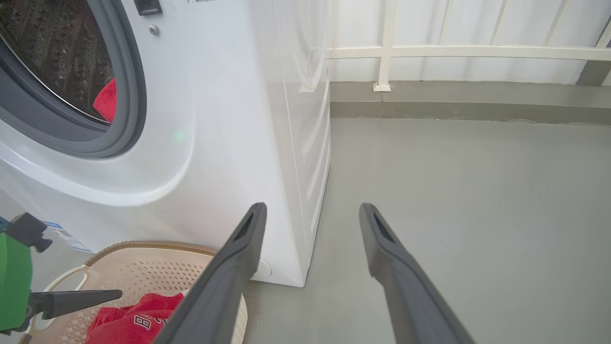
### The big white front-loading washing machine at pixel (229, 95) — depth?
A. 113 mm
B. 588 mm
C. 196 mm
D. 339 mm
C

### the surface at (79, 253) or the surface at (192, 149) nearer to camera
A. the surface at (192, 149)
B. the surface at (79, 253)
A

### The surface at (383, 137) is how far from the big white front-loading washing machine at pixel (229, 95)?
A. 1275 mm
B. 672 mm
B

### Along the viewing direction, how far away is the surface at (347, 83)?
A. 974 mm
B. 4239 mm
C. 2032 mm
A

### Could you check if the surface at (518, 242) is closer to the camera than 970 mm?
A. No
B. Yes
B

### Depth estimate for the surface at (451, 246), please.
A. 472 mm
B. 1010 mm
A

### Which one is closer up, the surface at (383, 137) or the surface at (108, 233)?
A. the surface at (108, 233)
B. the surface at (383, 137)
A

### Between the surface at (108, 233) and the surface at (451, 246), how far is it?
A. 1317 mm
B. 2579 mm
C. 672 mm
C

